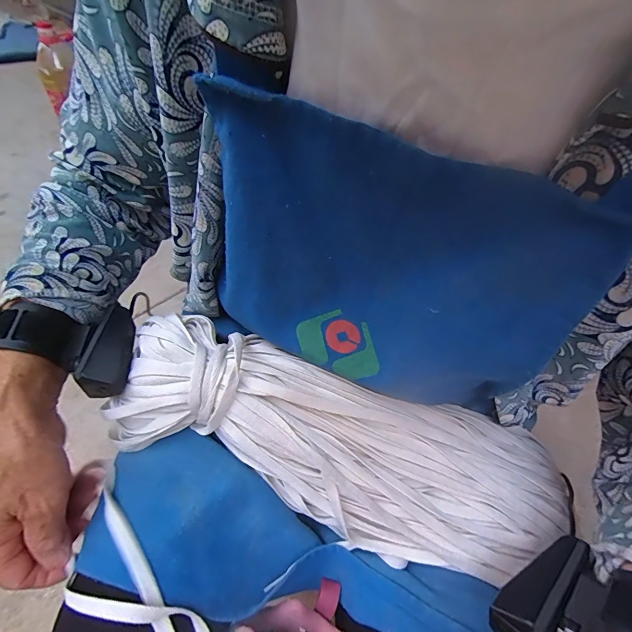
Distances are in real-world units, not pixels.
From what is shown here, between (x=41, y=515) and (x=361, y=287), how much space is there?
0.253 meters

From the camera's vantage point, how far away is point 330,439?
270 mm

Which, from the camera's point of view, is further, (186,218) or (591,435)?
(591,435)

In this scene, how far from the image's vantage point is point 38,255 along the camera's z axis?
26.6 centimetres

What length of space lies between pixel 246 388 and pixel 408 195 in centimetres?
16.9

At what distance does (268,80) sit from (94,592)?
0.303 metres

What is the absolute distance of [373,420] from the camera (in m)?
0.271

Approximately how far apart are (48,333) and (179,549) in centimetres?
17.4

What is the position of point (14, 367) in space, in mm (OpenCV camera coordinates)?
(-197, 33, 237)

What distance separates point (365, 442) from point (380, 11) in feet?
0.813

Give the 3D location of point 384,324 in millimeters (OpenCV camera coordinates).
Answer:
(46, 6, 241)

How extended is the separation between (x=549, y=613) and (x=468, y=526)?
0.073 m

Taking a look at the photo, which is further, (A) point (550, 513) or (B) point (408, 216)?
(A) point (550, 513)

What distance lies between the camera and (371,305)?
0.238 metres

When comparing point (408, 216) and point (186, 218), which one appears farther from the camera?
point (186, 218)

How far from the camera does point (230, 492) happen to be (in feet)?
0.883

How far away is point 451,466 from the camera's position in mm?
271

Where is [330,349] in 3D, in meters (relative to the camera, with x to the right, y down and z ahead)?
(0.011, 0.025, 0.270)

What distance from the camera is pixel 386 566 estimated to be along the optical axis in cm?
25.8

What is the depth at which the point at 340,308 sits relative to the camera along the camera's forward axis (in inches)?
9.95

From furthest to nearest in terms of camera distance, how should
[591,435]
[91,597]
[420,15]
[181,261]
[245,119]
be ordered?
[591,435] > [181,261] > [91,597] > [245,119] > [420,15]

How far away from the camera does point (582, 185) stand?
166 millimetres

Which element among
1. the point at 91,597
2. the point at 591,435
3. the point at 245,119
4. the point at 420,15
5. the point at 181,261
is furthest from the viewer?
the point at 591,435
